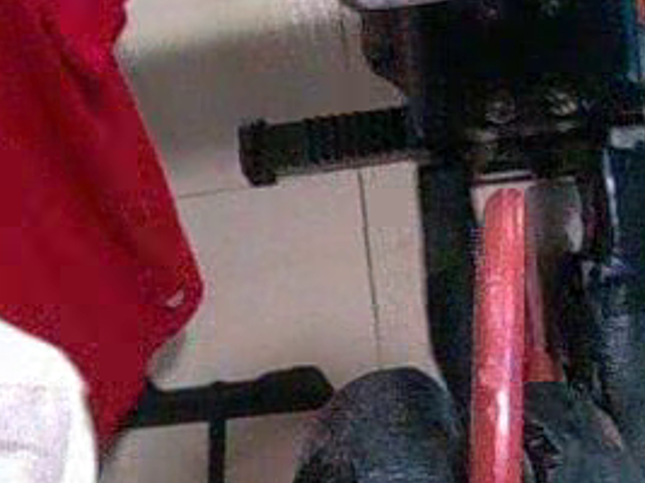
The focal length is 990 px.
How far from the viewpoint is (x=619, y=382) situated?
17.4cm

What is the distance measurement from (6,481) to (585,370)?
357 mm

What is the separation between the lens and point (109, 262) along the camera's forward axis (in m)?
0.803

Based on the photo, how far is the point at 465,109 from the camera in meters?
0.175

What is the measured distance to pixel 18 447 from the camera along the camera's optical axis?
1.553ft

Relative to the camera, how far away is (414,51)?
0.171 meters

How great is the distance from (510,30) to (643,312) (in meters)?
0.057

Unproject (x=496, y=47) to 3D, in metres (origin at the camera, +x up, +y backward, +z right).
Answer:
(0.032, -0.167, 0.029)

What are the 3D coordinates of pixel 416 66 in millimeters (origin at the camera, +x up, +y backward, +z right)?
(30, -173, 17)

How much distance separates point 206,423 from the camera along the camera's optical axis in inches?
41.91

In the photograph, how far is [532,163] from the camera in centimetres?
18.4

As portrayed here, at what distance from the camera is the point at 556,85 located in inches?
6.67

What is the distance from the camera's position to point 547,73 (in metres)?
0.168

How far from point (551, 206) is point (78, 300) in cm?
64.8

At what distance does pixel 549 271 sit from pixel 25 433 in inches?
14.15

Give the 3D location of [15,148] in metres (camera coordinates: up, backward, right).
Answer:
(0.060, -0.676, -0.201)
